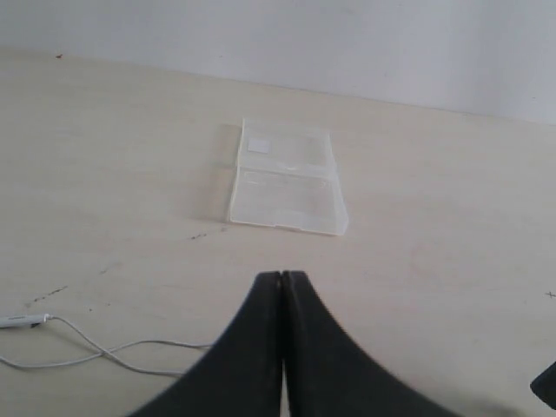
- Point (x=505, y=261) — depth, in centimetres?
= 41.4
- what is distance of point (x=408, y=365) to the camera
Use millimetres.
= 305
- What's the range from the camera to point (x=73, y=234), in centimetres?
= 35.4
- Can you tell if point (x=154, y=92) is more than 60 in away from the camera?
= nope
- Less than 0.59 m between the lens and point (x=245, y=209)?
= yep
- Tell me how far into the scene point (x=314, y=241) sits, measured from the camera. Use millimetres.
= 393
